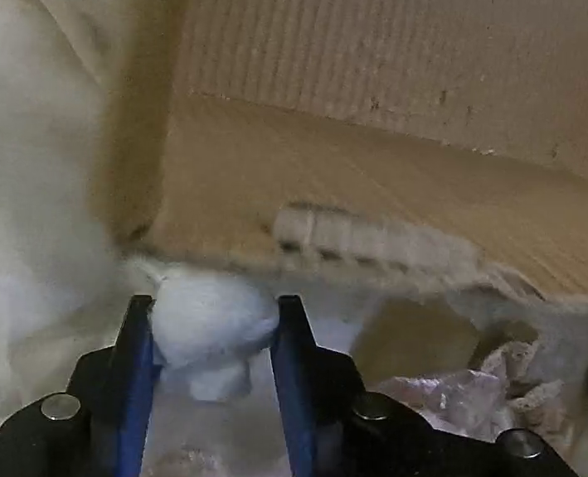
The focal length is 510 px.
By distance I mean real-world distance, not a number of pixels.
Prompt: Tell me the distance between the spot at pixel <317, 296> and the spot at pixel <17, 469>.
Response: 93 mm

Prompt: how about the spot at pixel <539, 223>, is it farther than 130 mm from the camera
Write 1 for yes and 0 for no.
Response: 0

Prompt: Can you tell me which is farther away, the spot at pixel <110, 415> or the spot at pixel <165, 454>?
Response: the spot at pixel <165, 454>

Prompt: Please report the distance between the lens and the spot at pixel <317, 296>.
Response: 140 mm

